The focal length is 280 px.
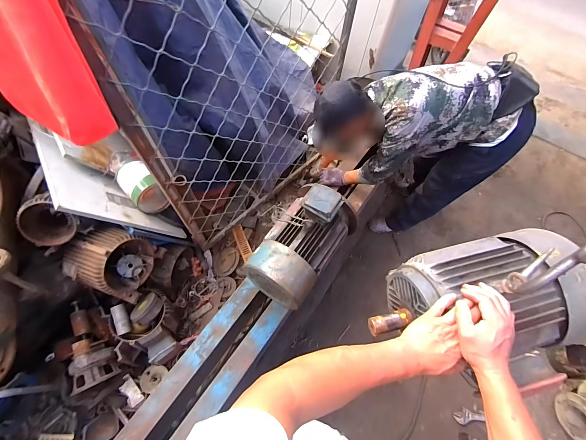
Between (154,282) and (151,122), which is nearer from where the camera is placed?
(151,122)

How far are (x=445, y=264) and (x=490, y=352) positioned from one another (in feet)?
0.595

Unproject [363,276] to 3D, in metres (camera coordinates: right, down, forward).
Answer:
(0.420, 0.336, 1.659)

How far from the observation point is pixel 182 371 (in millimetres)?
989

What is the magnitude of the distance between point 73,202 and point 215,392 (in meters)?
0.829

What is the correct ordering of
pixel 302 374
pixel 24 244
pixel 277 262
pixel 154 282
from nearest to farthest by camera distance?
1. pixel 302 374
2. pixel 277 262
3. pixel 24 244
4. pixel 154 282

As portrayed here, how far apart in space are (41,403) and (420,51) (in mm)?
2487

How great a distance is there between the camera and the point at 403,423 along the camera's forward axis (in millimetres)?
1286

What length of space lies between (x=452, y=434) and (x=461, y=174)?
3.811 feet

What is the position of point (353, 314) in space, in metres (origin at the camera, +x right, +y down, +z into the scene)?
(0.339, 0.530, 1.568)

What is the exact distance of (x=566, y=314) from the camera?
0.532m

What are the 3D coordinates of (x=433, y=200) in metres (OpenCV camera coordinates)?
(0.720, -0.099, 1.437)

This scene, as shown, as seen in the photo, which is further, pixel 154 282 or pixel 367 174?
pixel 154 282

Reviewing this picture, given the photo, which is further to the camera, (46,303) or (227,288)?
(227,288)

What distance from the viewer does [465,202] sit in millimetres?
1857

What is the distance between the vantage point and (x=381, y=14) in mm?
1822

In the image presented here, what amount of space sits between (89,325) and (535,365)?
1.515 metres

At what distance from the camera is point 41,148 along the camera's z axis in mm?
1141

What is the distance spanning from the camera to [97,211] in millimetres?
1041

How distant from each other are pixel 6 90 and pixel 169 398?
3.130ft

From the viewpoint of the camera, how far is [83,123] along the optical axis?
51.3cm

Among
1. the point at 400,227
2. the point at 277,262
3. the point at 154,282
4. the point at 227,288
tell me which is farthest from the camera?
the point at 400,227

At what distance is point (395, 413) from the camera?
1.296 meters
